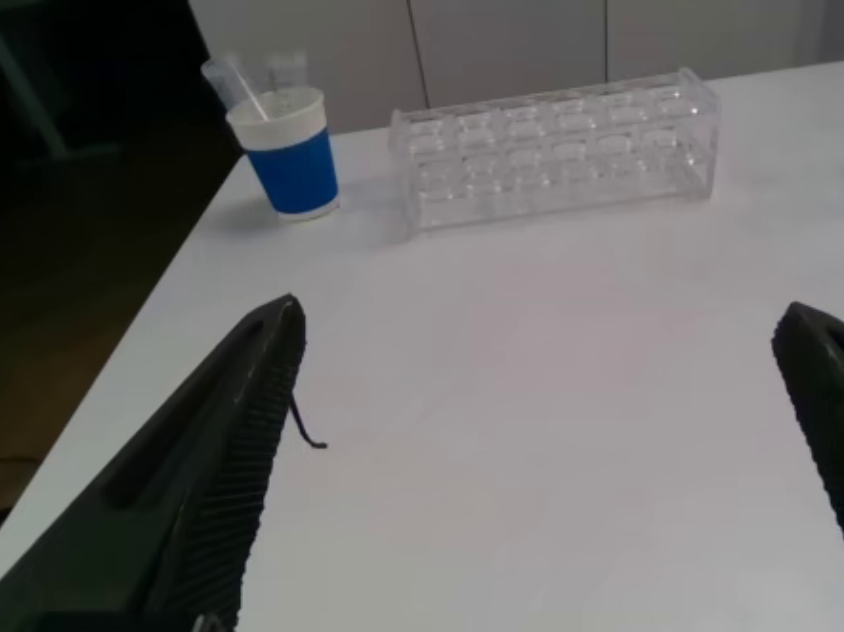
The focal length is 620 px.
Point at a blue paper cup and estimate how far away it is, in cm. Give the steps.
Location: (287, 144)
Edges: (272, 95), (294, 221)
Size in pixels = √((294 - 272)² + (221 - 95)²) = 128 px
True size ≈ 10.1 cm
Distance = focal length × true size / size in pixels = 620 × 10.1 / 128 = 48.9 cm
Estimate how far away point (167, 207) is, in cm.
248.4
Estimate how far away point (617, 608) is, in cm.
24.7
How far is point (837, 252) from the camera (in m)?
0.397
